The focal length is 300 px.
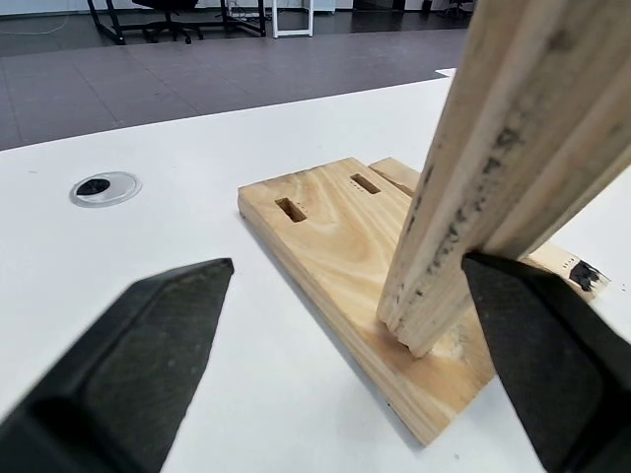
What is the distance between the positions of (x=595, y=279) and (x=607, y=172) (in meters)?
0.209

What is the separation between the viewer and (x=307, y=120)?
1.396 ft

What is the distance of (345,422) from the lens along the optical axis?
158 mm

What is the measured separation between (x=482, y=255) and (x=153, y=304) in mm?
85

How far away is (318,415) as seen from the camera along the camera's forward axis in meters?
0.159

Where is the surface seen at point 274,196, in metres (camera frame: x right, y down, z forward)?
(-0.042, -0.047, 0.244)

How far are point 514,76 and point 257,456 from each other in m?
0.174

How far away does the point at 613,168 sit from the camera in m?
0.067

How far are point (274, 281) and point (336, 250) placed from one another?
5.1 centimetres

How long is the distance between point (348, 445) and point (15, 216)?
30.5 centimetres

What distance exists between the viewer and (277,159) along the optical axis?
13.65 inches

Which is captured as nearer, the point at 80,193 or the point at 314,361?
the point at 314,361

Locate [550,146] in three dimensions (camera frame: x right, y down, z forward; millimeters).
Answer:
(52, -25, 69)

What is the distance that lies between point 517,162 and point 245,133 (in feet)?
1.197

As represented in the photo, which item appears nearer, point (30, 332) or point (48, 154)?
point (30, 332)

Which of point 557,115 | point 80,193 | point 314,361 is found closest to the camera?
point 557,115

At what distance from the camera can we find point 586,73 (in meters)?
0.058

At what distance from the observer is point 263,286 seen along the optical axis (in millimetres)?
213

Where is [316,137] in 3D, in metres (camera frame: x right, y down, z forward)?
(-0.011, -0.154, 0.394)

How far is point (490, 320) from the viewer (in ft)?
0.256

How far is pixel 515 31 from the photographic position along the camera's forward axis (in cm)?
6.1

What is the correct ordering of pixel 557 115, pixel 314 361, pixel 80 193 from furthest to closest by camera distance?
pixel 80 193 → pixel 314 361 → pixel 557 115

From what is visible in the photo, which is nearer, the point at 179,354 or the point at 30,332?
the point at 179,354
